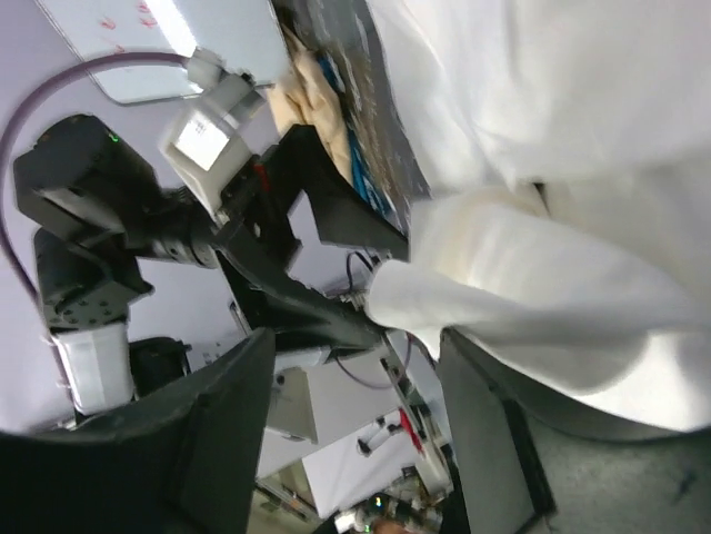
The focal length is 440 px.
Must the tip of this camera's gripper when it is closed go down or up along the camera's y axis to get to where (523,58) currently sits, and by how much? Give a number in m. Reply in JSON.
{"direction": "up", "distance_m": 0.086}

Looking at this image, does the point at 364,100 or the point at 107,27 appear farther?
the point at 107,27

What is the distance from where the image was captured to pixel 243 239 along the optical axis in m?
0.243

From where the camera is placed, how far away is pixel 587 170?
0.139 metres

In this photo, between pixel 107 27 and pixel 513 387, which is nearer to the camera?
pixel 513 387

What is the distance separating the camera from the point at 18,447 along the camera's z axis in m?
0.038

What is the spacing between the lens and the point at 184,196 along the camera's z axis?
311mm

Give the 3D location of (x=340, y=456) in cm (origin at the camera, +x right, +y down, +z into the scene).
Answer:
(-11.5, 108.6, 255.0)

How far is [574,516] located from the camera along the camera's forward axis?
5.4 centimetres

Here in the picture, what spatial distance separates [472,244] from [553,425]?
0.124 metres

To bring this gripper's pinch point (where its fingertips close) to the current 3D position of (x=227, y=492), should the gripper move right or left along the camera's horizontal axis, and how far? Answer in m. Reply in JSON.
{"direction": "left", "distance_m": 0.024}

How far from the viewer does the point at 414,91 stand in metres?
0.240

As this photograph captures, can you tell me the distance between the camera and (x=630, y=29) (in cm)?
10.0

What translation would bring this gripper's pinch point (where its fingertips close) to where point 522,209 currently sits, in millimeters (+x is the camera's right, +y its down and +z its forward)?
(68, -44, 26)

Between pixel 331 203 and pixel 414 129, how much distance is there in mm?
102

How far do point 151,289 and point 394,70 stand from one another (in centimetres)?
24.0

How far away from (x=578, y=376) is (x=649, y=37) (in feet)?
0.288

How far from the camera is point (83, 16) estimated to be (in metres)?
0.525

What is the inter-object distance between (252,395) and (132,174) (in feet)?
0.737

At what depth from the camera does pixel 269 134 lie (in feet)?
2.481

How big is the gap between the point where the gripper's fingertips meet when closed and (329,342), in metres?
0.145

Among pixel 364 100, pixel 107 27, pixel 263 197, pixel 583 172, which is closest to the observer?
pixel 583 172

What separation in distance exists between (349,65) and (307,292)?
0.240m

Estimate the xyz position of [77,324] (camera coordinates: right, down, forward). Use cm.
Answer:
(-21.6, 4.0, 33.0)

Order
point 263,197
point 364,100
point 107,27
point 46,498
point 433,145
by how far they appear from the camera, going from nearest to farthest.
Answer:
point 46,498
point 433,145
point 263,197
point 364,100
point 107,27

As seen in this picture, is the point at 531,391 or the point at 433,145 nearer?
the point at 531,391

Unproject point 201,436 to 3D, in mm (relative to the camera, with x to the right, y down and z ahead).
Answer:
(-26, 27, 70)
